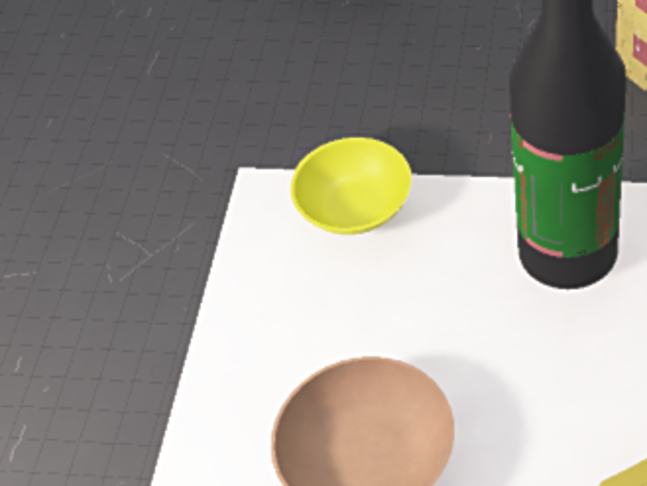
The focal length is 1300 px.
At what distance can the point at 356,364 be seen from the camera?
0.90m

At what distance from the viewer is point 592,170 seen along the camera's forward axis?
2.760 ft

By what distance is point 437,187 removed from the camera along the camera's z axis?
3.352ft

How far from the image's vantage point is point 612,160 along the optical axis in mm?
847

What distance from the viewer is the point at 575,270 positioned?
92.5cm

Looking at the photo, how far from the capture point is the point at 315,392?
35.42 inches

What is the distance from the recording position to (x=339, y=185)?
1032 millimetres

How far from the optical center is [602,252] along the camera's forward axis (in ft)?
3.02
